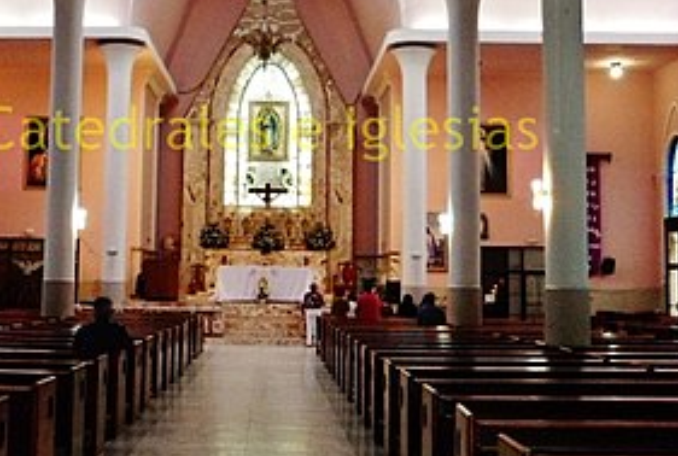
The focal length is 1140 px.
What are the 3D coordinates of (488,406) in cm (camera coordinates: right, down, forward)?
(68, 81, 543)

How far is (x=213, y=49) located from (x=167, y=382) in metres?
16.1

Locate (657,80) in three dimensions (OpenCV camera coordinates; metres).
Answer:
(6.07, -2.85, 22.43)

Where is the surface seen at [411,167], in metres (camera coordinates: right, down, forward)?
(1.24, -1.06, 20.01)

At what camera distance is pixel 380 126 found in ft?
87.3

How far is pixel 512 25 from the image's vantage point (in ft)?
64.6

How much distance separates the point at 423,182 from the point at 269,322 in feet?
14.4

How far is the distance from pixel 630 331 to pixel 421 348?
612 centimetres

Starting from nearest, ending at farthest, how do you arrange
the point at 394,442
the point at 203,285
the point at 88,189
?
the point at 394,442, the point at 88,189, the point at 203,285

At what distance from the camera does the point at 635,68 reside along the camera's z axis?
2225cm

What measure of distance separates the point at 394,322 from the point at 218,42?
1327cm

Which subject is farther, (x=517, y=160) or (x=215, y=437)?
(x=517, y=160)

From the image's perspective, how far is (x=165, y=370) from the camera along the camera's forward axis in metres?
12.1

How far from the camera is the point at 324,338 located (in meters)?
16.1

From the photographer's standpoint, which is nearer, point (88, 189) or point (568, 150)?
point (568, 150)

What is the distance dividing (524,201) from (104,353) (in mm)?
15187

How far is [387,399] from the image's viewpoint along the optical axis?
26.3ft

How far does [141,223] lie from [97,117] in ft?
10.7

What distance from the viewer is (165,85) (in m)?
25.6

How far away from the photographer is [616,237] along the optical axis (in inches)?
879

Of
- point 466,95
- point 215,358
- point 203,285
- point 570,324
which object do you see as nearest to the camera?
point 570,324

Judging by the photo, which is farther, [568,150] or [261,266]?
[261,266]

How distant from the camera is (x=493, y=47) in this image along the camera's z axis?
19.9 metres
